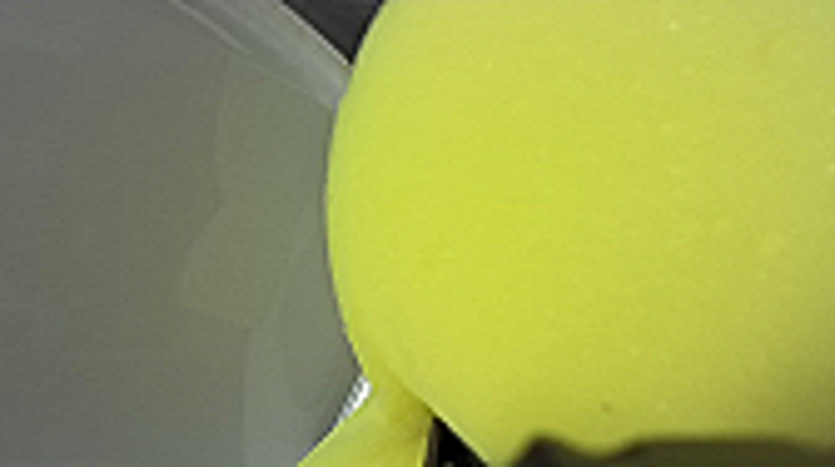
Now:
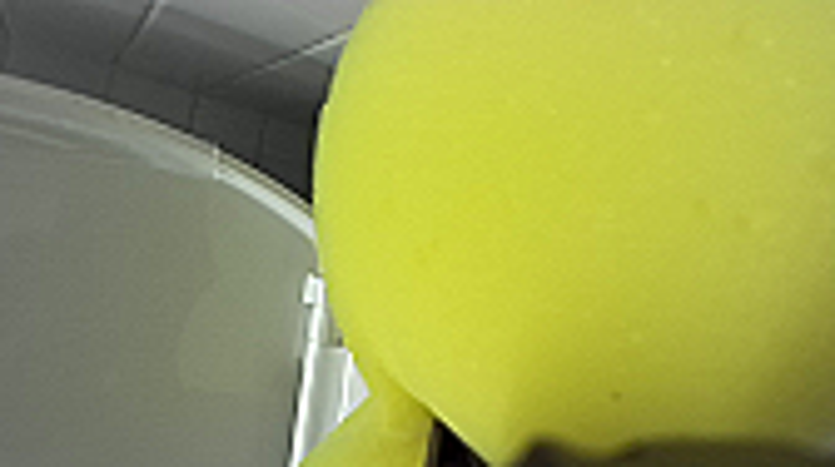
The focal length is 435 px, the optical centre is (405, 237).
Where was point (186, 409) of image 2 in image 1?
[263, 357]
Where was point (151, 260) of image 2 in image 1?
[277, 204]
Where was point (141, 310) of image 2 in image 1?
[253, 251]
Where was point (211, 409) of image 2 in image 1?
[285, 363]
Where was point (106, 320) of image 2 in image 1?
[219, 251]
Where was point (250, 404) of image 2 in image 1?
[321, 368]
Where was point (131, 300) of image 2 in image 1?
[247, 238]
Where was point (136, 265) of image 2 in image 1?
[262, 205]
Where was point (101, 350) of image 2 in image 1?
[206, 279]
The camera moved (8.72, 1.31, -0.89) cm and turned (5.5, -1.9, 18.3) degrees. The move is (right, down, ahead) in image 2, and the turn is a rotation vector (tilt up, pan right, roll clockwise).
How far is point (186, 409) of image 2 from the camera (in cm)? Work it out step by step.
Same point in image 1: (263, 357)
Lens distortion: small
With the camera's turn undone = (263, 357) rotated by (-5.5, 1.9, -18.3) degrees = (326, 439)
Shift in x = 326 - 186 = 140 px
Pixels from centre = 326 - 405 = -79 px
Depth = (focal length × move right - pixels from centre × move ahead) / shift = (435 × 8.72 - (-79) × (-0.89)) / 140 = (3793.2 - 70.31) / 140 = 3722.89 / 140 = 26.6 cm
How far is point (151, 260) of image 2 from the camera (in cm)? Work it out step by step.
Same point in image 1: (277, 204)
Lens distortion: small
With the camera's turn undone = (277, 204) rotated by (-5.5, 1.9, -18.3) degrees = (295, 284)
Shift in x = 295 - 151 = 144 px
Pixels from centre = 295 - 405 = -110 px
Depth = (focal length × move right - pixels from centre × move ahead) / shift = (435 × 8.72 - (-110) × (-0.89)) / 144 = (3793.2 - 97.9) / 144 = 3695.3 / 144 = 25.7 cm
